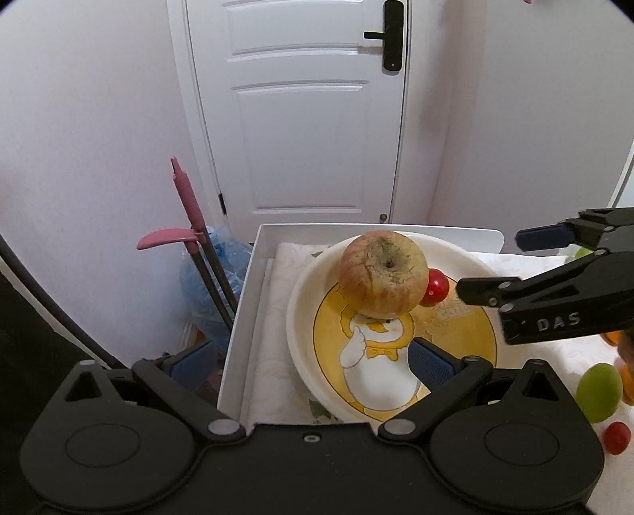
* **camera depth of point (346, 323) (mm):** 246
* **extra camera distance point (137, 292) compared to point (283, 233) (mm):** 444
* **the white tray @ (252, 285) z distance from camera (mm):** 248
